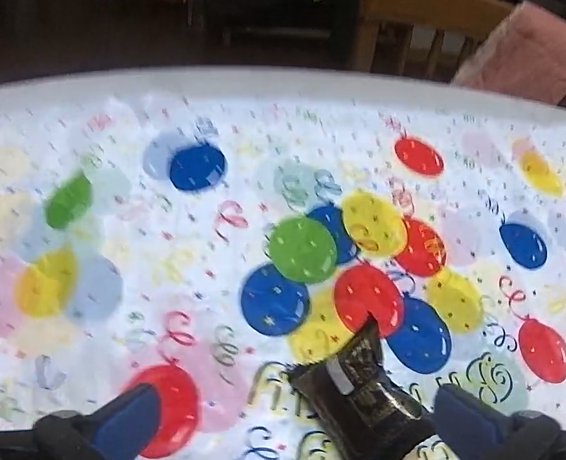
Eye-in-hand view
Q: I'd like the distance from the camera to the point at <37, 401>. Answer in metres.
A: 0.21 m or so.
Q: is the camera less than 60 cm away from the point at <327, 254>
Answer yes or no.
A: yes
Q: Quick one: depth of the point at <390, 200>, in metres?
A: 0.33 m from the camera.
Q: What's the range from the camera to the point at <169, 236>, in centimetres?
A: That's 29 cm.
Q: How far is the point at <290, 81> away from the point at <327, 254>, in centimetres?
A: Around 20 cm.
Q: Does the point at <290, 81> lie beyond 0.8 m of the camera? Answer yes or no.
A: no
